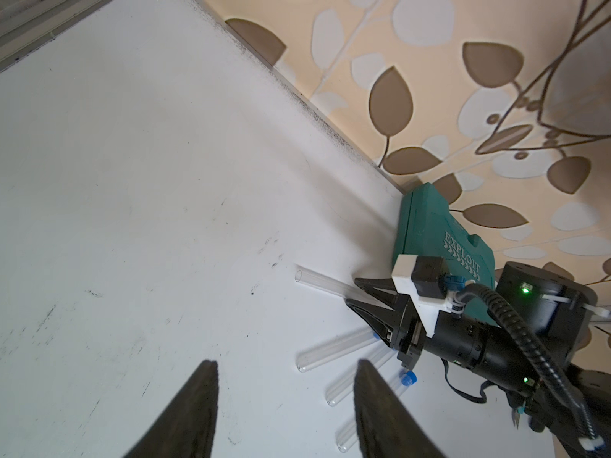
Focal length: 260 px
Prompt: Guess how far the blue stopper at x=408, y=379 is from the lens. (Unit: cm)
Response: About 39.2 cm from the camera.

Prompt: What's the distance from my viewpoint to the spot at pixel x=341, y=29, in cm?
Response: The spot at pixel x=341, y=29 sits about 37.9 cm away.

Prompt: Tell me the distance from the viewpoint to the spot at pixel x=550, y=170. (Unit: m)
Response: Looks like 0.465 m.

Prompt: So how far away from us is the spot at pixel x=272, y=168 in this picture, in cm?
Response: Somewhere near 36.3 cm.

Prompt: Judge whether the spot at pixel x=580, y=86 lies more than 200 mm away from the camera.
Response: Yes.

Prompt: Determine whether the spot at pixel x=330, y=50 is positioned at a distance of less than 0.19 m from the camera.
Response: No.

